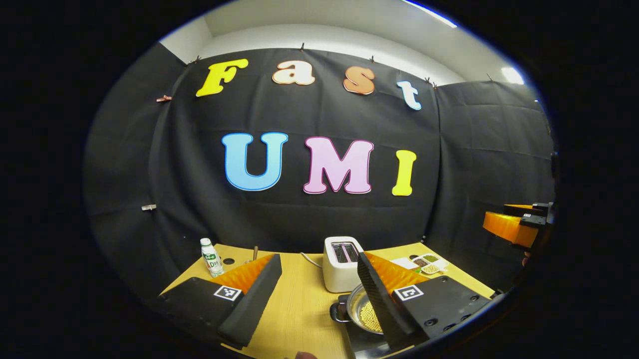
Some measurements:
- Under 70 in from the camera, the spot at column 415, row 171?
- yes
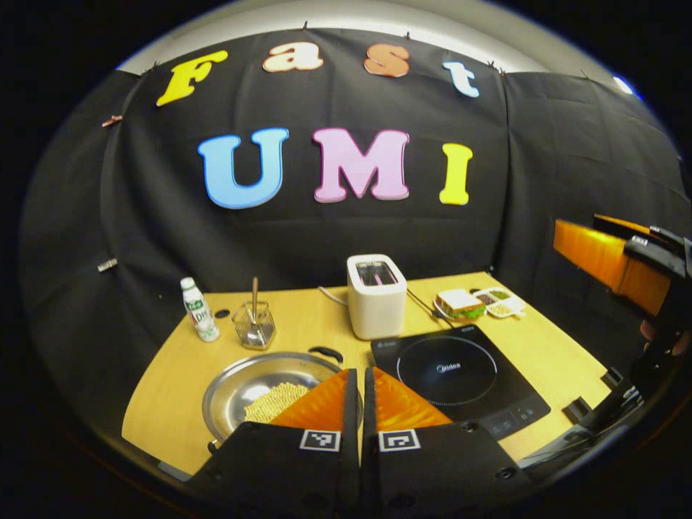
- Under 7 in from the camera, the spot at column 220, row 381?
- no
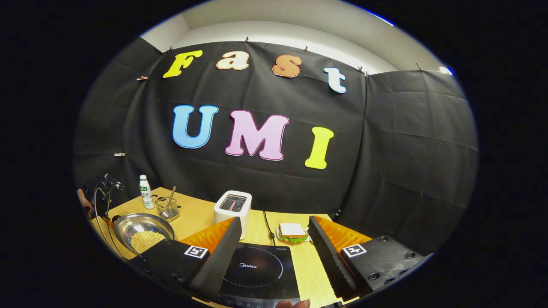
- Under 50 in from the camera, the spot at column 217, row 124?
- yes
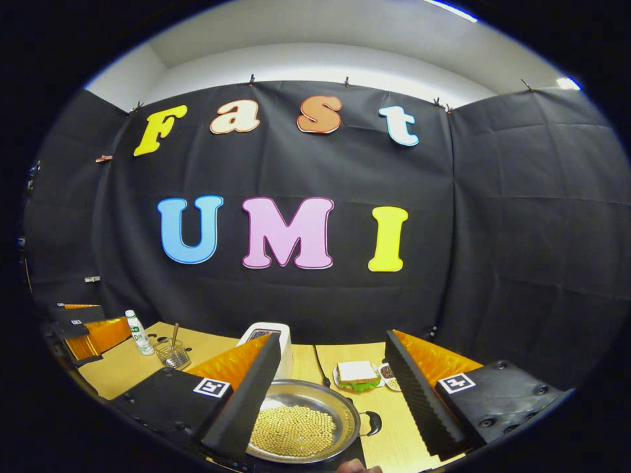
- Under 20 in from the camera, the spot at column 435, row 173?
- no
